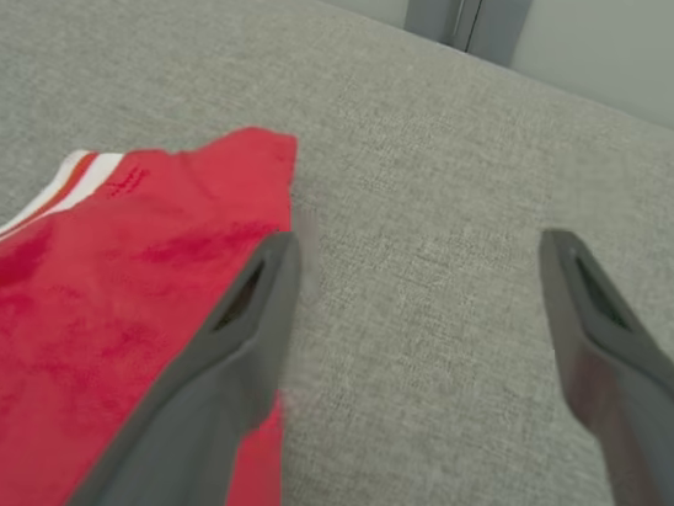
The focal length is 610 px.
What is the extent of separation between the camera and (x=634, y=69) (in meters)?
0.497

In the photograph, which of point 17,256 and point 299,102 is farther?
point 299,102

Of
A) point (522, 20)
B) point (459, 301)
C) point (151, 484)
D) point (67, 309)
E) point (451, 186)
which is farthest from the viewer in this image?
point (522, 20)

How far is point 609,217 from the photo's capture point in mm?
209

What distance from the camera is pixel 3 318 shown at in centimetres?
16.8

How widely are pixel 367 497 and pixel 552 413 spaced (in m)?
0.057

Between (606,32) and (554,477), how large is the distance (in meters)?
0.436

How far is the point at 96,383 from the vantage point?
0.156 metres

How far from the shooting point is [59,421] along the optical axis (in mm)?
152

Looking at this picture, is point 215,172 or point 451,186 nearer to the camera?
point 215,172

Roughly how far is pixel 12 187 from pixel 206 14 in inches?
4.13

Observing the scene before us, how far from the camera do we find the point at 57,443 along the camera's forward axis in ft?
0.490

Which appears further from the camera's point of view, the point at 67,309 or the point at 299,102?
the point at 299,102

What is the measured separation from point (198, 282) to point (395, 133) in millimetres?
94

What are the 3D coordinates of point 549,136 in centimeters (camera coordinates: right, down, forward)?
(8.3, -4.6, 22.9)

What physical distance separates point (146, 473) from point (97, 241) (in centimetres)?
11.5

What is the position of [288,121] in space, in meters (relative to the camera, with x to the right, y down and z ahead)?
(-0.017, -0.047, 0.218)

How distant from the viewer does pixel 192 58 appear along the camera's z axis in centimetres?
23.1

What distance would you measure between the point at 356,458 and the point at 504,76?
0.169 meters

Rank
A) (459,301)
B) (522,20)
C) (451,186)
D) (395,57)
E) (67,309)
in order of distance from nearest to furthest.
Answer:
(67,309)
(459,301)
(451,186)
(395,57)
(522,20)

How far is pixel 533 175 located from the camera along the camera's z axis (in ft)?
0.709

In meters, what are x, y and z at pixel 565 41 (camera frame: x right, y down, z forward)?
(0.201, -0.187, 0.507)

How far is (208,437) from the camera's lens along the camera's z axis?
7.5 centimetres
